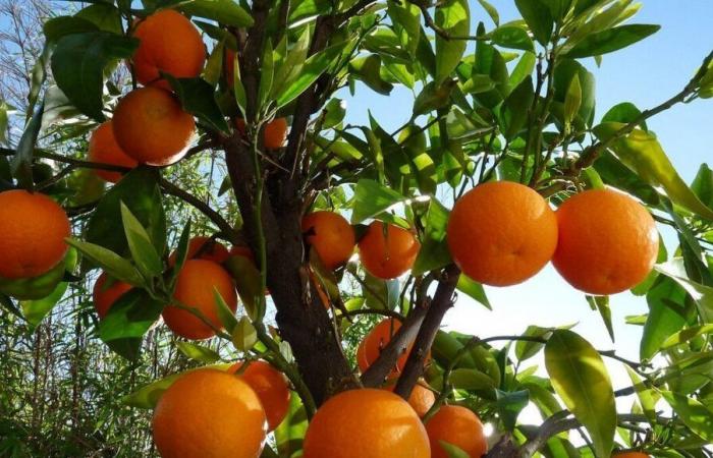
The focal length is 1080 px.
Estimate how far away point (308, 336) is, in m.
0.815
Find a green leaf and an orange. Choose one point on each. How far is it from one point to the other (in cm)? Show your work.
Green leaf: at (159, 388), depth ≈ 82.3 cm
Orange: at (501, 233), depth ≈ 69.9 cm
Difference in the image plane ≈ 27.1 cm
Depth difference = 82.3 - 69.9 = 12.4 cm
Straight-line distance = √(difference in the image plane² + depth difference²) = √(27.1² + 12.4²) = 29.8 cm
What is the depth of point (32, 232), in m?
0.775
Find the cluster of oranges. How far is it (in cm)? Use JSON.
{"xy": [545, 234], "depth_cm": 71.1}
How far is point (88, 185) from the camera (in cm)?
95.9
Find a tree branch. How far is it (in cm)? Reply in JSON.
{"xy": [428, 331], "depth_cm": 81.8}
